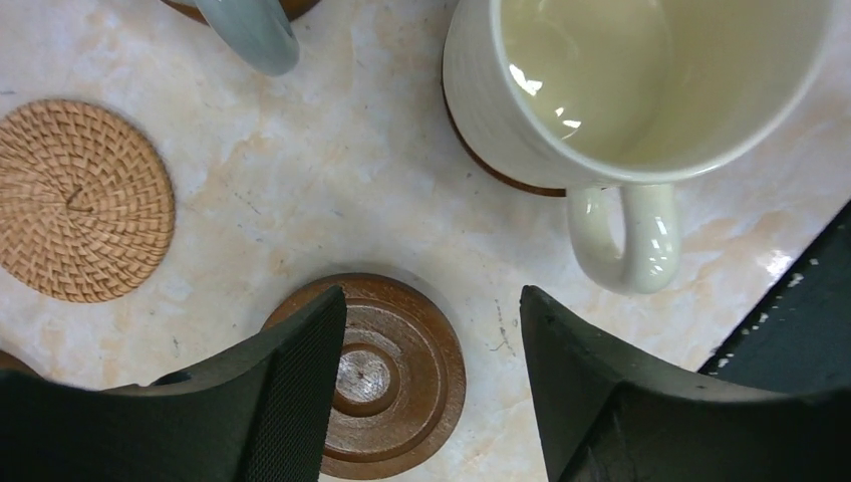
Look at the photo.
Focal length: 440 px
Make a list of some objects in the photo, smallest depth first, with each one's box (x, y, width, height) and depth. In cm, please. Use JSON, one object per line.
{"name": "white ceramic mug", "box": [172, 0, 127, 76], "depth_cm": 13.1}
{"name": "white ceramic mug", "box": [443, 0, 391, 293], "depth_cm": 13.7}
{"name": "woven rattan coaster", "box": [0, 100, 175, 202], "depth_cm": 20.9}
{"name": "brown wooden coaster", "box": [264, 274, 202, 206], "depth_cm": 22.0}

